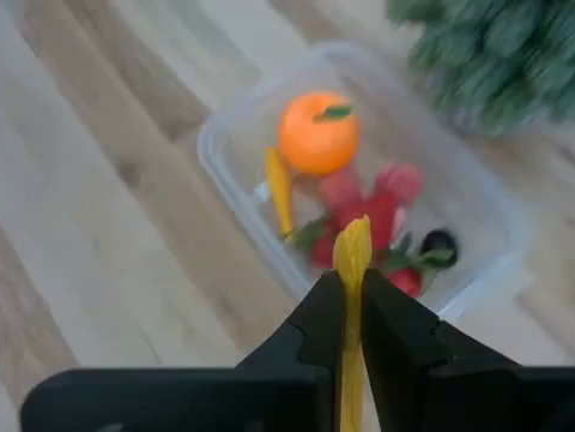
> What is the depth value of the spot at pixel 192,165 in cm? Roughly is fine. Don't use digits.
twenty-nine centimetres
> Is the spot at pixel 434,40 nearer to the point the photo was taken from than the spot at pixel 212,301? Return a boolean.
true
> distance from camera to the spot at pixel 477,72 in cm? Roughly is fine. Don't use digits.
eighteen centimetres
> Based on this photo, what's the distance between the spot at pixel 192,165 and the spot at pixel 161,264 in cm? Roughly is fine. Don't use digits.
seven centimetres
> More than 14 centimetres between the camera and the spot at pixel 161,264? Return a boolean.
true
> What's the camera's distance to the spot at pixel 325,207 in cm? Roughly is fine. Don't use digits.
twenty-seven centimetres
